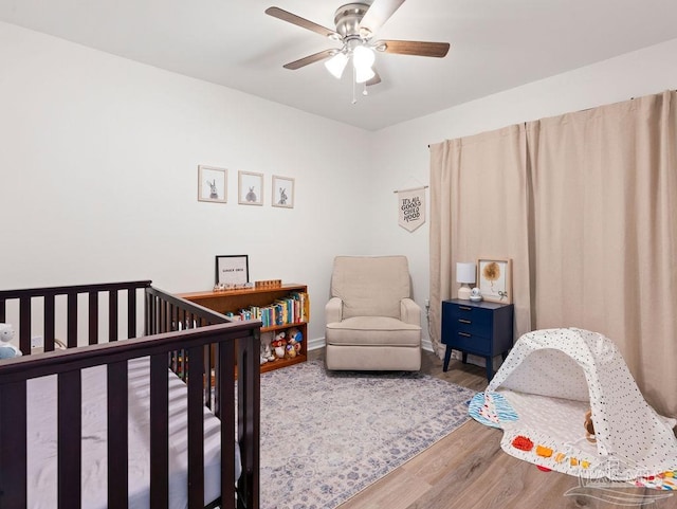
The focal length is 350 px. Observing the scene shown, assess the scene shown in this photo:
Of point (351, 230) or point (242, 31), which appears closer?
point (242, 31)

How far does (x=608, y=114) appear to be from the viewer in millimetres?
2441

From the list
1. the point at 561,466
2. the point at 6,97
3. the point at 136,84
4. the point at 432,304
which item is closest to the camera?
the point at 561,466

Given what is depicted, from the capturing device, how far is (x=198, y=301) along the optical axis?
2801 mm

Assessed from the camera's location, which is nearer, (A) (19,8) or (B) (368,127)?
(A) (19,8)

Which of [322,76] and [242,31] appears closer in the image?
[242,31]

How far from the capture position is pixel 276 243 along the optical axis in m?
3.43

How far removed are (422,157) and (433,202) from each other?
21.0 inches

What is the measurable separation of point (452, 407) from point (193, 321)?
183 cm

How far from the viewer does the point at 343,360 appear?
2869mm

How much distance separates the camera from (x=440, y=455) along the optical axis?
6.17 ft

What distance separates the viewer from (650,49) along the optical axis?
7.71 feet

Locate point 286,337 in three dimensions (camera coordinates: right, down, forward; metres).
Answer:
(-0.50, 0.79, 3.34)

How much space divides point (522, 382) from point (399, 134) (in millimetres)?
2731

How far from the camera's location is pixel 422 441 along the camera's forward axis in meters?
2.00

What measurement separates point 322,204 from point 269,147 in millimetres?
811

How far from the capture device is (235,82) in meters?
2.96

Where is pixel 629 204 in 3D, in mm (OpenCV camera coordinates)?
(1966, -335, 2365)

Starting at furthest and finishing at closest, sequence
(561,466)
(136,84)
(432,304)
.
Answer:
(432,304)
(136,84)
(561,466)

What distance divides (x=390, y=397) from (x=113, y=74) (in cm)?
306

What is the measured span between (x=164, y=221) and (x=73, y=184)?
0.61 meters

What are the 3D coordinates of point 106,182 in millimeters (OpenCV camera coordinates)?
(-1652, -512, 2494)

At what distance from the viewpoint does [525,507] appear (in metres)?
1.51
